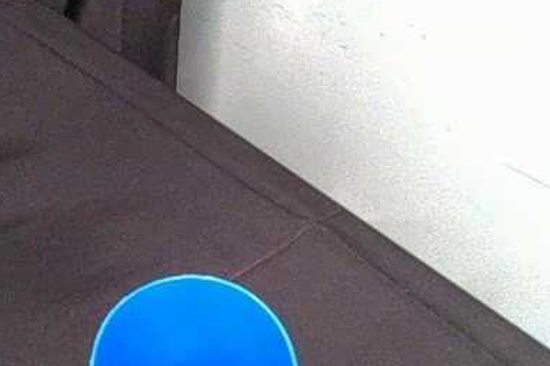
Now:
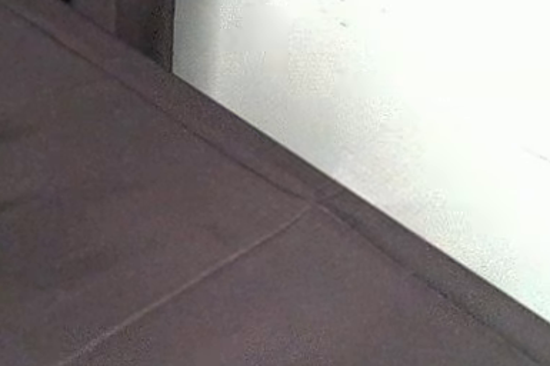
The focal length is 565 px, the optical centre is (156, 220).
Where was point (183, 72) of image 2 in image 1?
[186, 91]
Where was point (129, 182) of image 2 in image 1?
[137, 200]
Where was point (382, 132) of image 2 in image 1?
[380, 151]
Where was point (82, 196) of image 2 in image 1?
[92, 214]
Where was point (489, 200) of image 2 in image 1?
[483, 220]
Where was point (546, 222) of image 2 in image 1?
[538, 241]
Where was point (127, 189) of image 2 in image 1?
[136, 207]
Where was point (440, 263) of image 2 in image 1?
[434, 283]
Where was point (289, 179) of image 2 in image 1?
[290, 199]
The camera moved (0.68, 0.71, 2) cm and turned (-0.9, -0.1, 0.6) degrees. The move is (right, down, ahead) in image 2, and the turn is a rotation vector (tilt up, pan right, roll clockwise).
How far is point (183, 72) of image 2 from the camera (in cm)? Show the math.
In image 1: (186, 91)
Lens distortion: small
Without the rotation = (186, 91) rotated by (0.9, 0.1, -0.6) degrees = (186, 81)
Shift in y = 81 − 72 = 9 px, too small to triangulate
Estimated depth ≈ 103.3 cm
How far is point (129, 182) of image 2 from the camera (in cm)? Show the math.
In image 1: (137, 200)
Lens distortion: small
Without the rotation = (137, 200) rotated by (0.9, 0.1, -0.6) degrees = (138, 191)
Shift in x = 138 − 129 = 9 px, too small to triangulate
Estimated depth ≈ 46.2 cm
